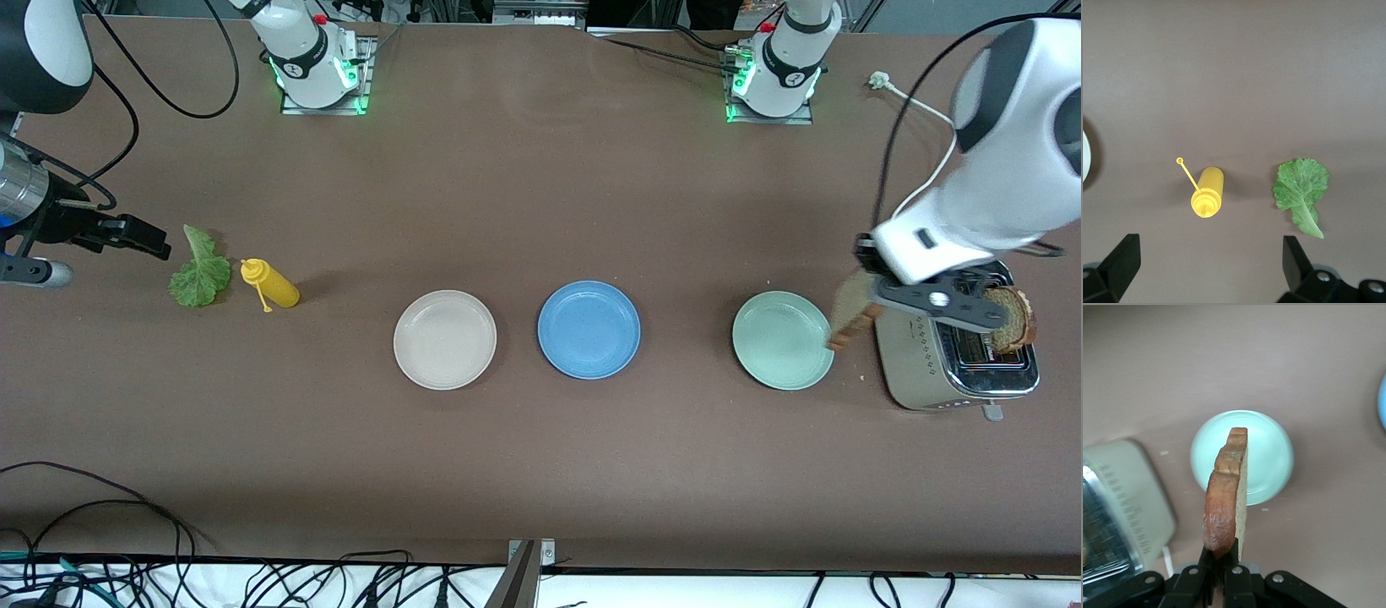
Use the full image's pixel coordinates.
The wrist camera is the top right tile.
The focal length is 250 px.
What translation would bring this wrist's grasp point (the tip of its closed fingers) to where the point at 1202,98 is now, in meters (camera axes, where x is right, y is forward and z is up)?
(-0.051, 0.322, 0.165)

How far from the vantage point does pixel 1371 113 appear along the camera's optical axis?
0.496m

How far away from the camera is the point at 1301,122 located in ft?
1.631

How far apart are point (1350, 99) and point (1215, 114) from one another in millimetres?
272

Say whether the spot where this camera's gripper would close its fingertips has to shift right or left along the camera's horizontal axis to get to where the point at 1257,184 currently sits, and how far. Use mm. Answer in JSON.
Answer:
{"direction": "right", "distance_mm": 63}

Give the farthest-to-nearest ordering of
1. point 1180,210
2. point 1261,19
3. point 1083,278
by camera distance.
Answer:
1. point 1180,210
2. point 1261,19
3. point 1083,278

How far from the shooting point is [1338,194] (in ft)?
1.729

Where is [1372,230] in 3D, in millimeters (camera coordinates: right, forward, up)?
(306, 543, -176)

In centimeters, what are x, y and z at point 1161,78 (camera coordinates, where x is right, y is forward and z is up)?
(-14.5, 47.7, 14.3)

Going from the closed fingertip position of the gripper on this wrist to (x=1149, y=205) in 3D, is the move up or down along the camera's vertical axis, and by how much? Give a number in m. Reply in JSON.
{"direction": "down", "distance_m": 0.057}

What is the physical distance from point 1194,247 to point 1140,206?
0.151 metres

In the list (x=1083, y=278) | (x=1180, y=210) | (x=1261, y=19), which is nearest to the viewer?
(x=1083, y=278)

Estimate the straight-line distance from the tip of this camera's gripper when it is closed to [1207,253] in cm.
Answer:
42.3

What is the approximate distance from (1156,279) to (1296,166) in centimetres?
41.0

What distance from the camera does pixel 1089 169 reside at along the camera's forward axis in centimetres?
50.7

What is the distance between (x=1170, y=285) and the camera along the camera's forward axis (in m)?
0.561

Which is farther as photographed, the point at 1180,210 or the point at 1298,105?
the point at 1180,210

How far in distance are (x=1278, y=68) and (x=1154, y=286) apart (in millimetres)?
554

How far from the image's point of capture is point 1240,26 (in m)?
0.462

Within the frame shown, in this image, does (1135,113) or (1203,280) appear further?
(1203,280)

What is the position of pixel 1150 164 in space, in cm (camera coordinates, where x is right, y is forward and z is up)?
(-17.7, 50.8, -2.8)

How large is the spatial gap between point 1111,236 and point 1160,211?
129 millimetres

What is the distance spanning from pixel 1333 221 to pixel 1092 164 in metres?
0.535

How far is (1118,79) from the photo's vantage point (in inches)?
18.74

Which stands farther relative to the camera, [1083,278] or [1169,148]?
[1169,148]

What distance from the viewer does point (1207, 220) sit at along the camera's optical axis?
1.748ft

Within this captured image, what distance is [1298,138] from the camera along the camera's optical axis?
0.503 meters
